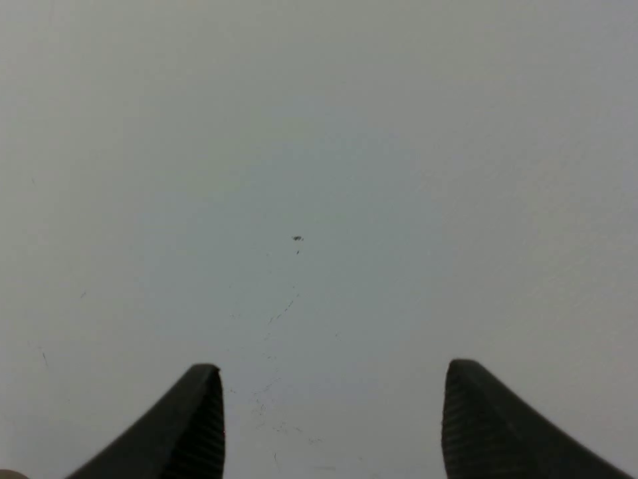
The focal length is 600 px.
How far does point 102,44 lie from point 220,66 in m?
0.083

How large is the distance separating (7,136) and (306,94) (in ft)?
0.776

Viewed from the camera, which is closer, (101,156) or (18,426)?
(101,156)

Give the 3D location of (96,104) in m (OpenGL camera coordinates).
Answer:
(-0.136, 0.082, -0.370)

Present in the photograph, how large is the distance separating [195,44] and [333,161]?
10.0 cm

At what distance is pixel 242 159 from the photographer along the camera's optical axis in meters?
0.332

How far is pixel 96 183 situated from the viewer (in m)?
0.390

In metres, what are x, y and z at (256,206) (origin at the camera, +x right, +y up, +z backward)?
(-0.035, 0.018, -0.336)

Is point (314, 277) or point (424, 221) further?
point (314, 277)

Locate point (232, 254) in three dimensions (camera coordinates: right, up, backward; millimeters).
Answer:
(-51, -9, -354)

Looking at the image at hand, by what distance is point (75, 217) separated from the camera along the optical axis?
40.9 centimetres

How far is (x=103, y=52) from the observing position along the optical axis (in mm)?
356

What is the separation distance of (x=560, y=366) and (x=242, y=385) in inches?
7.54

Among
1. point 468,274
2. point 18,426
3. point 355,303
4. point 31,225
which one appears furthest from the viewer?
point 18,426

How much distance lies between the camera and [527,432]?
87 millimetres

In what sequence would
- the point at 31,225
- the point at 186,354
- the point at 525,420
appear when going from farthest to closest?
the point at 31,225 → the point at 186,354 → the point at 525,420

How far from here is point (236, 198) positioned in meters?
0.341

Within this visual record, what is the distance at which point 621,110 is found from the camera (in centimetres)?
24.2

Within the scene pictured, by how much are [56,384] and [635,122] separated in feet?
1.428

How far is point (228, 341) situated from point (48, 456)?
0.824 ft

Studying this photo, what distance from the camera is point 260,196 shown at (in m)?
0.334

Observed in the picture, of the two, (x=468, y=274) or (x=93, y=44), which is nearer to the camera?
(x=468, y=274)

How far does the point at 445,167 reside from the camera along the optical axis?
0.922ft
